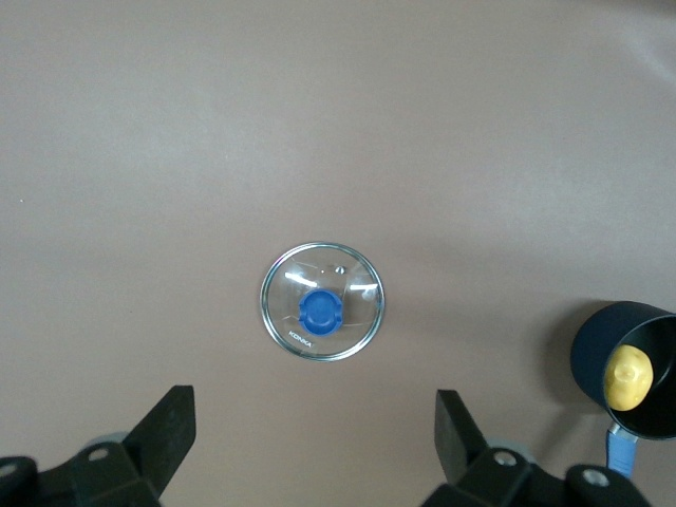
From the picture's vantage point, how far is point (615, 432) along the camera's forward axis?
535 mm

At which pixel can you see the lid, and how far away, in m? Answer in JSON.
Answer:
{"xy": [321, 302], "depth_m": 0.516}

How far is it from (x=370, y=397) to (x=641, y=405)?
37.9 cm

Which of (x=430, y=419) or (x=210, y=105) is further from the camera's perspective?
(x=430, y=419)

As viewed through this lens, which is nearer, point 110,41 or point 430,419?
point 110,41

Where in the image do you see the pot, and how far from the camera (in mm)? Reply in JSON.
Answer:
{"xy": [593, 354], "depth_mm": 543}

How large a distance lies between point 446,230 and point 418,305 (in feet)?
0.369

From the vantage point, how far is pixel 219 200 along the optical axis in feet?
1.826

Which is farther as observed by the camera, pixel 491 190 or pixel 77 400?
pixel 77 400

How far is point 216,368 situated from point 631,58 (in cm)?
70.9

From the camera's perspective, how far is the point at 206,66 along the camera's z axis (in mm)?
531

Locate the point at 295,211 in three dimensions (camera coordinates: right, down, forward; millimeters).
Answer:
(-63, -63, 561)

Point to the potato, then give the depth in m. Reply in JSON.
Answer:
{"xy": [626, 377], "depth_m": 0.526}

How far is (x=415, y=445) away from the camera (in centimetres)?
61.5

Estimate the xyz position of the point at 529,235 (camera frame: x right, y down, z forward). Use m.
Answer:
(0.263, -0.032, 0.570)

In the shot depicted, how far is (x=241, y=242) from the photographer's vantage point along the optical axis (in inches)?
22.27

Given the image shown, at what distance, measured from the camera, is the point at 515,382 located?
60.2 centimetres

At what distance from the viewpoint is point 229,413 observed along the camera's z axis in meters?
0.604

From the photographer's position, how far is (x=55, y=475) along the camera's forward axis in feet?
0.337

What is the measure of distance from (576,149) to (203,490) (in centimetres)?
73.6
